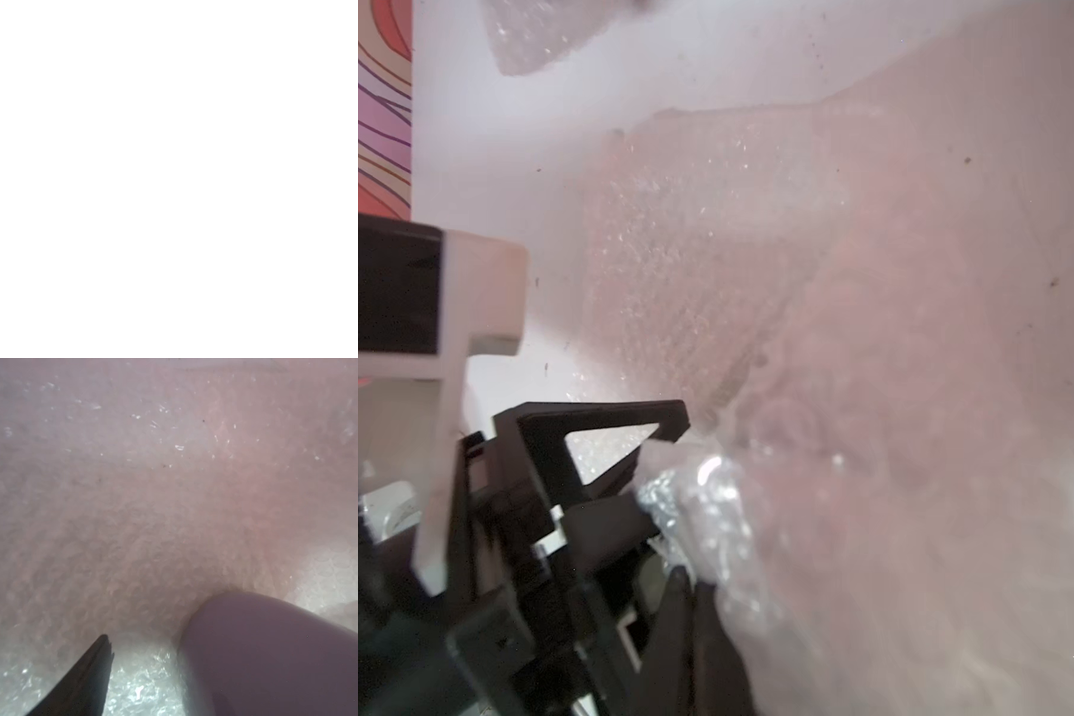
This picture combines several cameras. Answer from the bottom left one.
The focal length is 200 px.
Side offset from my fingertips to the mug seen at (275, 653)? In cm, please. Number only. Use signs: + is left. -4.1
